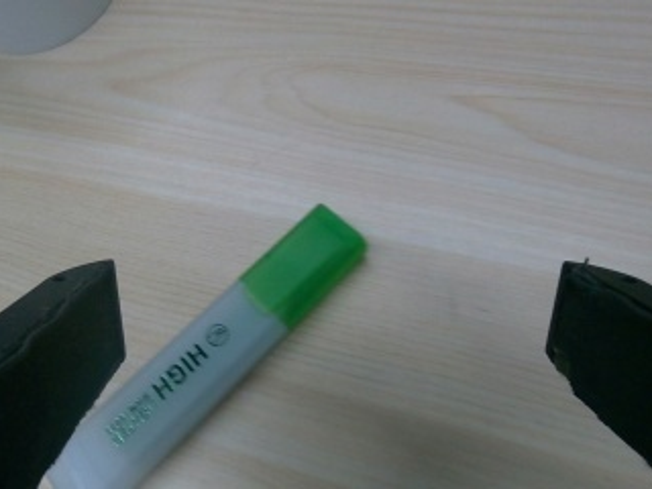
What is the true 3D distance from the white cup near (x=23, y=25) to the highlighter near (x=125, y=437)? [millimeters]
208mm or so.
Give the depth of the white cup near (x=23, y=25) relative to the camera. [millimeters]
The depth is 220mm.
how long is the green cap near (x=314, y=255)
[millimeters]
40mm or so.
